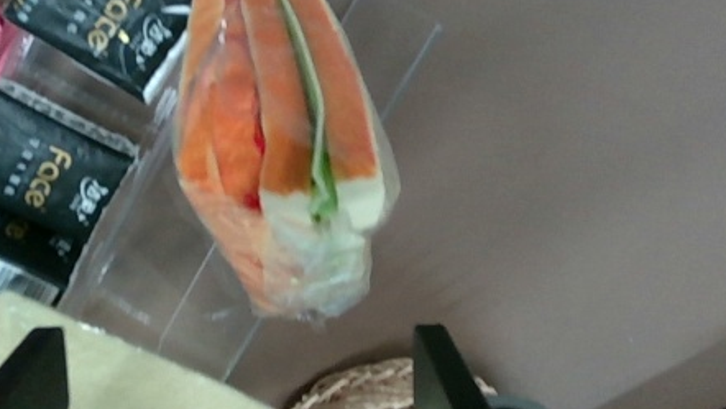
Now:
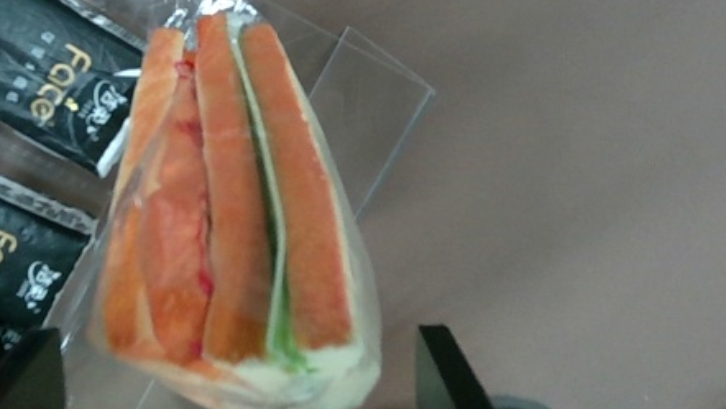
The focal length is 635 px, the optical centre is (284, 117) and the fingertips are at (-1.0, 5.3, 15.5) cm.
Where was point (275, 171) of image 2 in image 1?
[313, 64]
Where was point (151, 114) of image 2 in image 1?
[206, 28]
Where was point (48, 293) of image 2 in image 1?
[96, 207]
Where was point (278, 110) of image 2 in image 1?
[313, 23]
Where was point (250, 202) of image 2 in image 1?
[292, 86]
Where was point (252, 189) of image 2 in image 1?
[293, 77]
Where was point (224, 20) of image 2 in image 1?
out of view
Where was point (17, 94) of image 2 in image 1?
[76, 26]
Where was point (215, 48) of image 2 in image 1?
out of view
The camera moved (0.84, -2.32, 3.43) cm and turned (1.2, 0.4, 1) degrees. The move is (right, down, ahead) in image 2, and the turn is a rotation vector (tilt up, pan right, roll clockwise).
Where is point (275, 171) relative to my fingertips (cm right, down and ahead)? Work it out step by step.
Same point in image 1: (313, 64)
Lens distortion: small
Without the rotation = (313, 64) rotated by (-1.2, -0.4, -1) degrees = (308, 77)
Disparity in y = 77 − 171 = -94 px
Pixels from centre = 77 − 117 = -40 px
Depth = (focal length × move down − pixels from centre × move ahead) / disparity = (635 × (-2.32) − (-40) × 3.43) / (-94) = (-1473.2 − (-137.2)) / (-94) = -1336 / (-94) = 14.2 cm
Right of the camera = (x − centre x) × depth / focal length = (275 − 284) × 14.2 / 635 = -0.2 cm
Down from the camera = (y − centre y) × depth / focal length = (171 − 117) × 14.2 / 635 = 1.2 cm
Offset = (right, down, depth) − fingertips = (-0.2, 1.2, 14.2) − (-1.0, 5.3, 15.5) = (0.8, -4.1, -1.3) cm
Is that point where the fingertips would close? no
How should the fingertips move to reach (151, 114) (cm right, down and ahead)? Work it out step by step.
Same point in image 1: (206, 28)
Lens distortion: small
Without the rotation = (206, 28) rotated by (-1.2, -0.4, -1) degrees = (200, 43)
Disparity in y = 43 − 114 = -71 px
Pixels from centre = 43 − 117 = -74 px
Depth = (focal length × move down − pixels from centre × move ahead) / disparity = (635 × (-2.32) − (-74) × 3.43) / (-71) = (-1473.2 − (-253.82)) / (-71) = -1219.38 / (-71) = 17.2 cm
Right of the camera = (x − centre x) × depth / focal length = (151 − 284) × 17.2 / 635 = -3.6 cm
Down from the camera = (y − centre y) × depth / focal length = (114 − 117) × 17.2 / 635 = -0.1 cm
Offset = (right, down, depth) − fingertips = (-3.6, -0.1, 17.2) − (-1.0, 5.3, 15.5) = (-2.6, -5.4, 1.7) cm
Is that point where the fingertips would close? no
